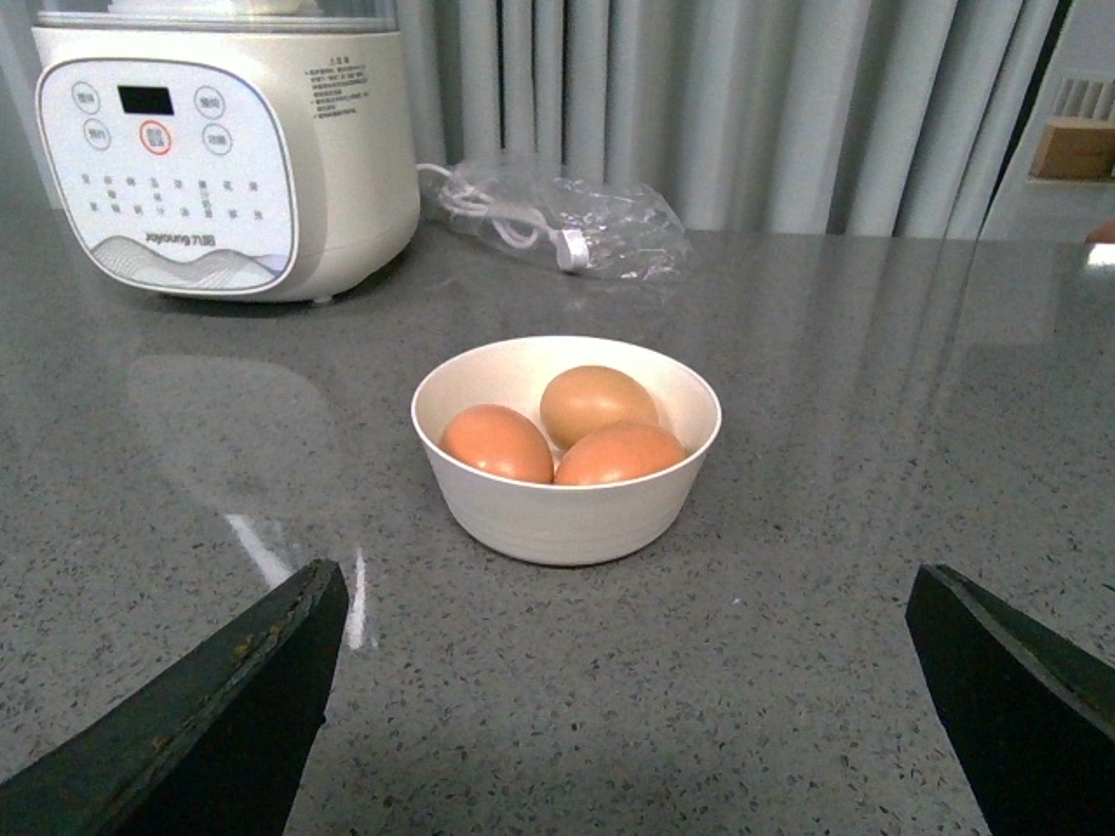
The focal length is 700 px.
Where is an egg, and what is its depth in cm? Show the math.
Location: (490, 436)
Edge pixels: (451, 421), (553, 462)
Span in pixels = sqrt((553 - 451)**2 + (462 - 421)**2) = 110 px
Physical span ~ 4.3 cm
Depth = focal length * physical span / span in pixels = 700 * 4.3 / 110 = 27.4 cm
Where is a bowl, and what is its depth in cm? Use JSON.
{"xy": [540, 523], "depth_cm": 23.4}
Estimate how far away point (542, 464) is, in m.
0.255
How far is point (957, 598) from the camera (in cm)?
8.9
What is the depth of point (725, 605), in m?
0.241
